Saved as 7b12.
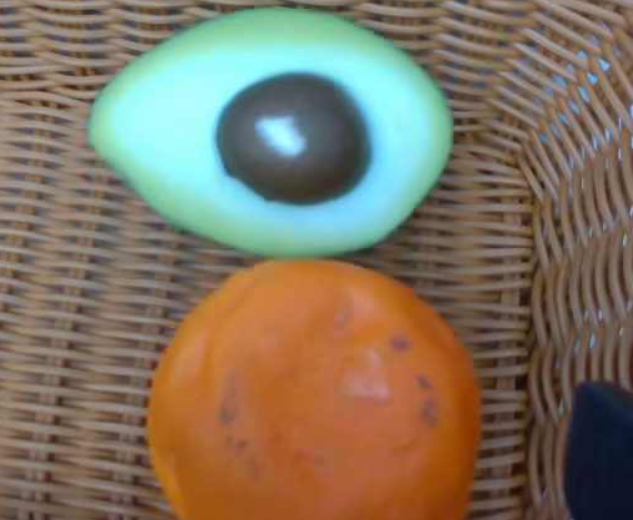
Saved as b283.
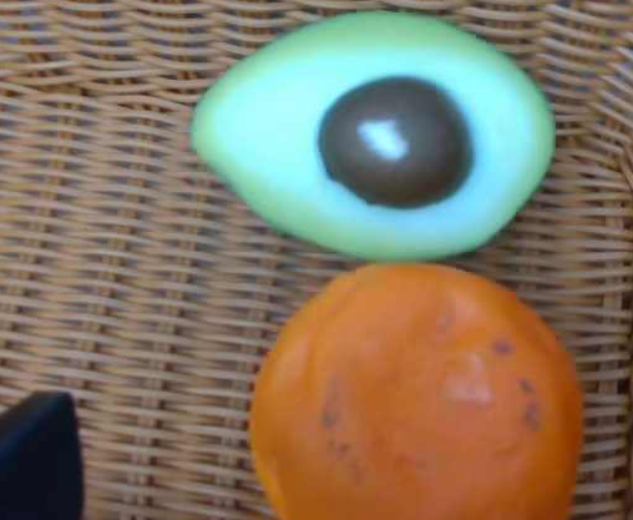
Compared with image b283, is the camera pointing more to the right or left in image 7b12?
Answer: Right
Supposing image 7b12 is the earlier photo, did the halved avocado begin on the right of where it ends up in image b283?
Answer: No
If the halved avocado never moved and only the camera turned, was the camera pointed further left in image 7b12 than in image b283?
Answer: No
